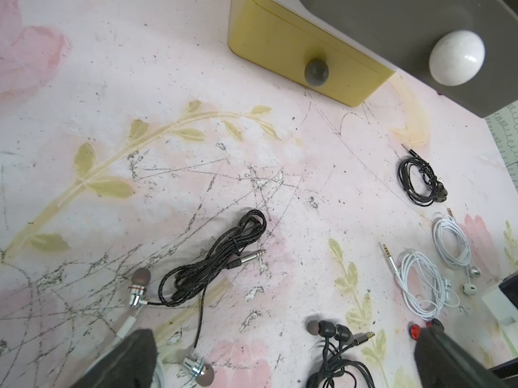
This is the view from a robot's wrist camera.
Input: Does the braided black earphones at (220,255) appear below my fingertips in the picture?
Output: No.
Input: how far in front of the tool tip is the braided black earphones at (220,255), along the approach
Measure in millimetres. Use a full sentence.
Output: Looking down the gripper's axis, the fingertips are behind the braided black earphones at (220,255) by 105 millimetres.
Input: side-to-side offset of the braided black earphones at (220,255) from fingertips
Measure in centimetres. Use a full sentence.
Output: The lateral shift required before the jaws line up with the braided black earphones at (220,255) is 5.0 centimetres left.
